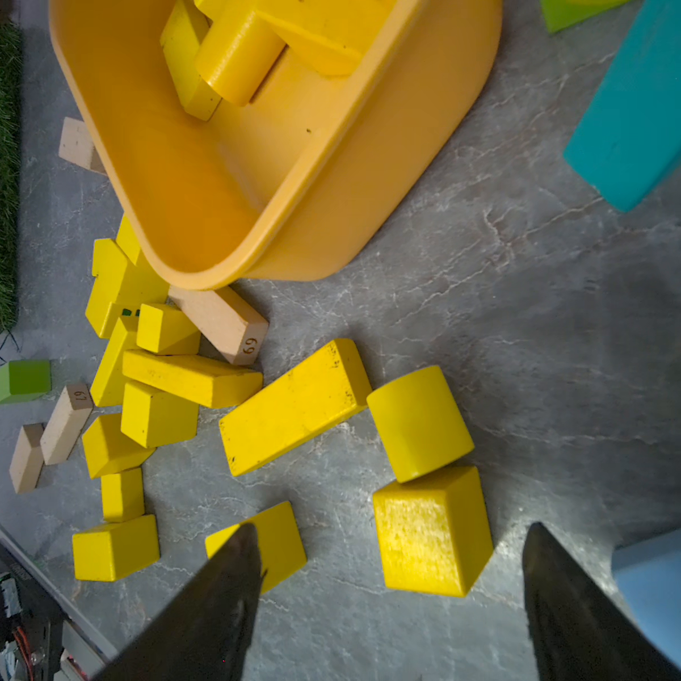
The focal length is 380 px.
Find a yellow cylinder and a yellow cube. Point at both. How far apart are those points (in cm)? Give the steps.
Yellow cylinder: at (419, 421), depth ≈ 12.9 cm
Yellow cube: at (432, 531), depth ≈ 12.1 cm
Offset across the image ≈ 3.1 cm
Depth offset = 12.9 − 12.1 = 0.8 cm
Distance = √(offset across the image² + depth offset²) = √(3.1² + 0.8²) = 3.2 cm
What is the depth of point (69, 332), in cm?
34.9
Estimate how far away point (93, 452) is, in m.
0.25
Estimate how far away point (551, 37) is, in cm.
13.4
